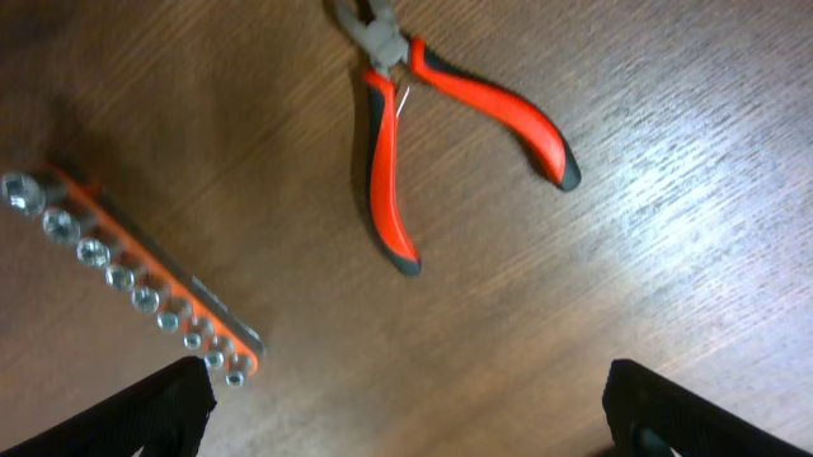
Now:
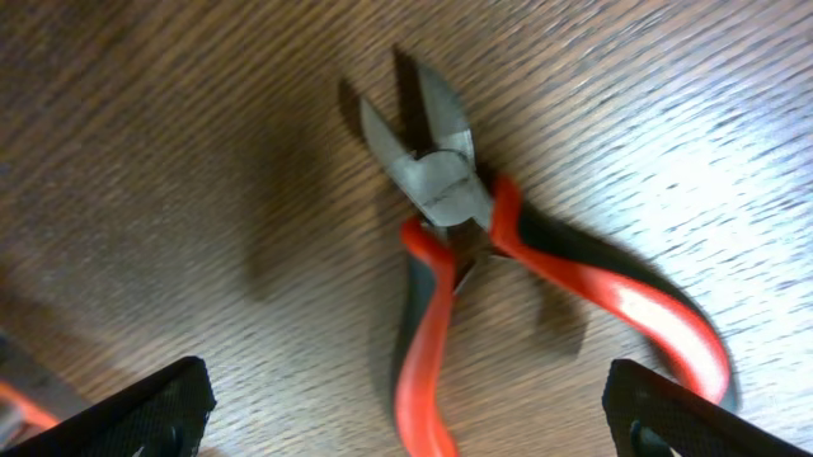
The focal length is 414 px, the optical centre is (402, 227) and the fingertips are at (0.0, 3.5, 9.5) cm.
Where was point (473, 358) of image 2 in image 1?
[419, 177]
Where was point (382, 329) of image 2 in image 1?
[357, 146]
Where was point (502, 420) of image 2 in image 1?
[446, 229]
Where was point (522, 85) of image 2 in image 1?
out of view
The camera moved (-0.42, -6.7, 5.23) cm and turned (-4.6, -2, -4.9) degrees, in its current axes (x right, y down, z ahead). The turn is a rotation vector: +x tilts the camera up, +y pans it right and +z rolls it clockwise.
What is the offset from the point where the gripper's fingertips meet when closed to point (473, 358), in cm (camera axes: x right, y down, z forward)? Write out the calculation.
In image 1: (419, 177)
Lens distortion: small
Corrected for the turn = (419, 177) rotated by (4.6, 2, 4.9) degrees = (440, 145)
Parallax in y = 145 − 358 = -213 px
Pixels from centre = 145 − 227 = -82 px
Depth = (focal length × move down − pixels from centre × move ahead) ÷ parallax = (414 × (-6.7) − (-82) × 5.23) ÷ (-213) = (-2773.8 − (-428.86)) ÷ (-213) = -2344.94 ÷ (-213) = 11.0 cm
Right of the camera = (x − centre x) × depth ÷ focal length = (473 − 402) × 11.0 ÷ 414 = 1.9 cm
Down from the camera = (y − centre y) × depth ÷ focal length = (358 − 227) × 11.0 ÷ 414 = 3.5 cm
From the fingertips = (right, down, depth) − fingertips = (1.9, 3.5, 11.0) − (0.0, 3.5, 9.5) = (1.9, 0.0, 1.5) cm
Between the fingers? maybe
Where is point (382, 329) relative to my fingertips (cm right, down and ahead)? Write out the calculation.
In image 1: (357, 146)
Lens distortion: small
Corrected for the turn = (357, 146) rotated by (4.6, 2, 4.9) degrees = (379, 108)
Parallax in y = 108 − 329 = -221 px
Pixels from centre = 108 − 227 = -119 px
Depth = (focal length × move down − pixels from centre × move ahead) ÷ parallax = (414 × (-6.7) − (-119) × 5.23) ÷ (-221) = (-2773.8 − (-622.37)) ÷ (-221) = -2151.43 ÷ (-221) = 9.7 cm
Right of the camera = (x − centre x) × depth ÷ focal length = (382 − 402) × 9.7 ÷ 414 = -0.5 cm
Down from the camera = (y − centre y) × depth ÷ focal length = (329 − 227) × 9.7 ÷ 414 = 2.4 cm
From the fingertips = (right, down, depth) − fingertips = (-0.5, 2.4, 9.7) − (0.0, 3.5, 9.5) = (-0.5, -1.1, 0.2) cm
Between the fingers? maybe
